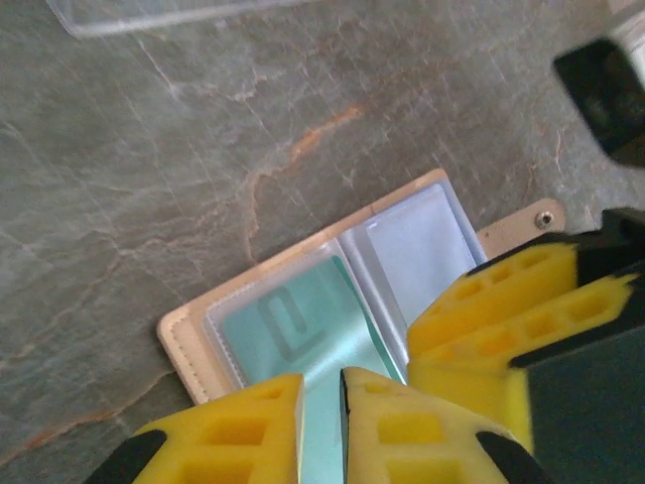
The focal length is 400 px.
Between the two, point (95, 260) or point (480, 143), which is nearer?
point (95, 260)

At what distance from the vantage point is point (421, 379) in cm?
11.8

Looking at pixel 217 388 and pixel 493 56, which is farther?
pixel 493 56

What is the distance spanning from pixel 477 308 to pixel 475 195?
0.115 metres

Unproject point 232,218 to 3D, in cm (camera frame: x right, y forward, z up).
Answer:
(-3.0, 14.0, 0.9)

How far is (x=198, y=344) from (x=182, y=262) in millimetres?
26

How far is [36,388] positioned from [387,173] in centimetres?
15.6

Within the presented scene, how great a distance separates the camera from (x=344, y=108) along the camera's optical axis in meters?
0.186

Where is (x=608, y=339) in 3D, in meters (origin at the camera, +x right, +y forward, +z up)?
(0.063, 0.085, -0.021)

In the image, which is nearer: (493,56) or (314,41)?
(314,41)

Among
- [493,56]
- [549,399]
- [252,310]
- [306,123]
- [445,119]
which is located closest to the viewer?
[549,399]

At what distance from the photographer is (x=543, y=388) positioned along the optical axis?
91mm

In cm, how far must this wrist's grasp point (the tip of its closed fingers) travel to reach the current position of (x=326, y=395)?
5.2

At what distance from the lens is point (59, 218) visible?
0.362 ft

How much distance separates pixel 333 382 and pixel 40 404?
0.292 ft

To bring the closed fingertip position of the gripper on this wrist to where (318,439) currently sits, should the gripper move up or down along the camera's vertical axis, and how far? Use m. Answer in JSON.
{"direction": "down", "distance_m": 0.033}

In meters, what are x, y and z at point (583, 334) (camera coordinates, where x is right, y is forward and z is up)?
(0.062, 0.091, -0.021)

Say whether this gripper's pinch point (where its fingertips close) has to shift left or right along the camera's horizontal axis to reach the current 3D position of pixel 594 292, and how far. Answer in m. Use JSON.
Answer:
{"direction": "right", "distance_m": 0.071}

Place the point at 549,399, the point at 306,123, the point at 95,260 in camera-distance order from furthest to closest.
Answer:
the point at 306,123, the point at 95,260, the point at 549,399

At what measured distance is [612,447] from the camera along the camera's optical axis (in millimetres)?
91

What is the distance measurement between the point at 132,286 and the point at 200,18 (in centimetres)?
10.6

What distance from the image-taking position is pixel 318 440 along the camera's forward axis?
0.446ft

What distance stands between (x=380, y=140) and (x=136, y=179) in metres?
0.116

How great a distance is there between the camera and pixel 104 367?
4.24 inches

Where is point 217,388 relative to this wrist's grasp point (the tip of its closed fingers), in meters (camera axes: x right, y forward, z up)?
(-0.032, 0.028, -0.010)

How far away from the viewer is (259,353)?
13.2 centimetres

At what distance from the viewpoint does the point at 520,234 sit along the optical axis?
0.248 metres
